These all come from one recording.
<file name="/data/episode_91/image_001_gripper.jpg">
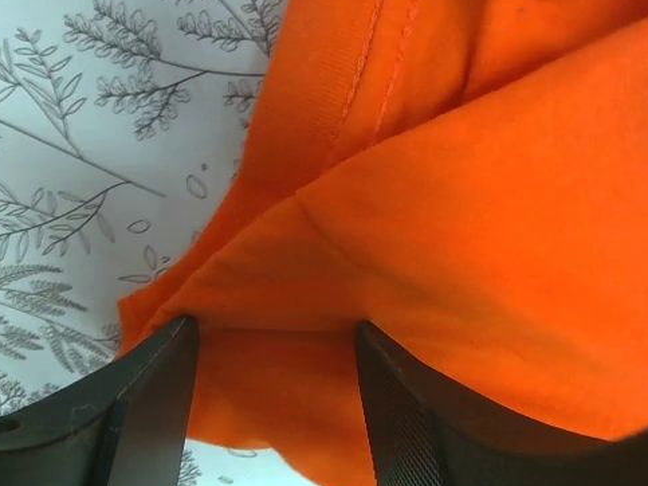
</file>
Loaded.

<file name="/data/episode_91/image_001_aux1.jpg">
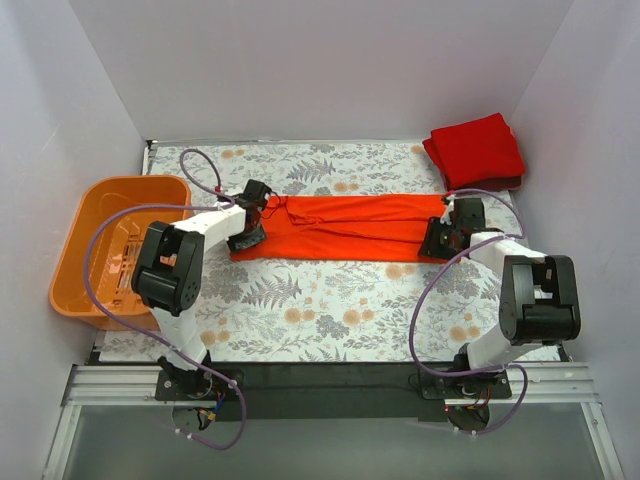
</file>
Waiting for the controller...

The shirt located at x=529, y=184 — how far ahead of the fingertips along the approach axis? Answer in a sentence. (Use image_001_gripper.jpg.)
Looking down the gripper's axis, the fingertips are behind the shirt located at x=529, y=184 by 18 mm.
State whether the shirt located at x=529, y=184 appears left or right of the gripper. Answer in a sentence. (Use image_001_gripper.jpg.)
To line up with the shirt located at x=529, y=184, the gripper must shift right.
